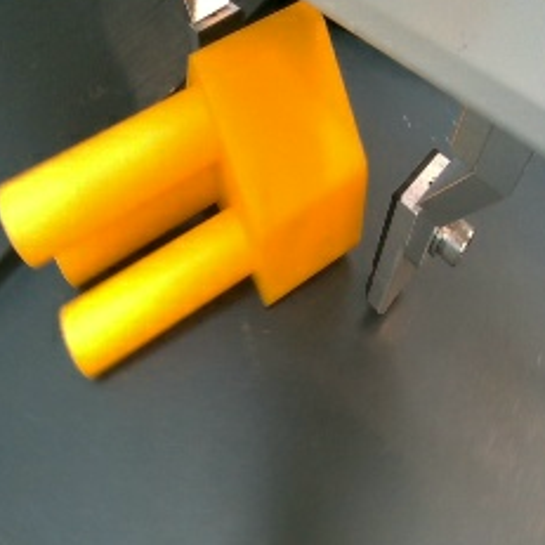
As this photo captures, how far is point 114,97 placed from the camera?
0.169 meters

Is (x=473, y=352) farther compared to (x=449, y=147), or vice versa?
(x=449, y=147)

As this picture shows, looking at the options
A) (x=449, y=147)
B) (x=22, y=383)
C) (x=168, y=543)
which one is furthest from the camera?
(x=449, y=147)

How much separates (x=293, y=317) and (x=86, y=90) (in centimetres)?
11.8

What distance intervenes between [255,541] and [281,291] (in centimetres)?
6.0

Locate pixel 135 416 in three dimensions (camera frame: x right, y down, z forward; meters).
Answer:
(-0.043, 0.034, 0.116)

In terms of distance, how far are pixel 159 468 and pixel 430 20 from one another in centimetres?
10.7

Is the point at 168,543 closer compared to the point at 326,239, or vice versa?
the point at 168,543

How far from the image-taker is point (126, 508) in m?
0.103

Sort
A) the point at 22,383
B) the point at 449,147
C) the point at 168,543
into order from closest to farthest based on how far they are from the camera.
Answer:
1. the point at 168,543
2. the point at 22,383
3. the point at 449,147

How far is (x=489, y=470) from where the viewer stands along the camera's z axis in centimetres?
10.8

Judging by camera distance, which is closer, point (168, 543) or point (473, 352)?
point (168, 543)

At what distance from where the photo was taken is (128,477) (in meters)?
0.107

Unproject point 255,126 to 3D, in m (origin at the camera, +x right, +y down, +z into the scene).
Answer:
(-0.005, -0.032, 0.108)

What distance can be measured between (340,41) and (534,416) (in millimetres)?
188

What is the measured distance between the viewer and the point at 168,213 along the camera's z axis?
0.133 metres

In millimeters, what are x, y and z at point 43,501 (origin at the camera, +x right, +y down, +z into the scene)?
(-65, 49, 104)

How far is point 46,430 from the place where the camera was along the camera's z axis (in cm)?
11.4

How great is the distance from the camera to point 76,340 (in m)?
0.113

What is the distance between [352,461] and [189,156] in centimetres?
8.4

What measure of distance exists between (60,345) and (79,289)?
0.018 m

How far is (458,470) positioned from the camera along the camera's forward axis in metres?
0.108

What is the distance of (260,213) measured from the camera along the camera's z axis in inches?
4.27
